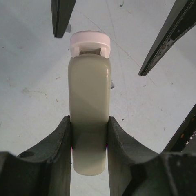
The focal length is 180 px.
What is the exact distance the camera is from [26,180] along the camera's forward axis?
0.146 feet

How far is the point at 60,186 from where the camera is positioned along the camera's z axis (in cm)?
7.3

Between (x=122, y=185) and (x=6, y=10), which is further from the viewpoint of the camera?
(x=6, y=10)

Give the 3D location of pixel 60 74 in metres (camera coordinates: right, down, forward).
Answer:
(-0.064, -0.040, 0.296)

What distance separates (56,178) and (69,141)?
0.029m

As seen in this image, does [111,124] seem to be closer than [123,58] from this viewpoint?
Yes

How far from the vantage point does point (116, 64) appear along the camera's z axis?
0.327m

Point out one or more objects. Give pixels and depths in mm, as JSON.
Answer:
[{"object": "stapler", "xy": [88, 85], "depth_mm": 112}]

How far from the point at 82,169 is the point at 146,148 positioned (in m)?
0.083

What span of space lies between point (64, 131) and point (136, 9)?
32.2 centimetres

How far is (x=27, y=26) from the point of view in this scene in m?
0.283

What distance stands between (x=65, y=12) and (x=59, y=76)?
0.532 feet

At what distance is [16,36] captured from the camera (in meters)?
0.278

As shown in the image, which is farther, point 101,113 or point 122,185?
point 101,113

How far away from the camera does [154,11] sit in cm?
35.5

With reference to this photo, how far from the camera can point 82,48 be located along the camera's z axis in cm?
11.9

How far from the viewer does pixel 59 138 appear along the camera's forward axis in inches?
3.68

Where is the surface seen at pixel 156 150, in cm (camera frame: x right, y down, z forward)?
(11.4, 10.2, 34.6)
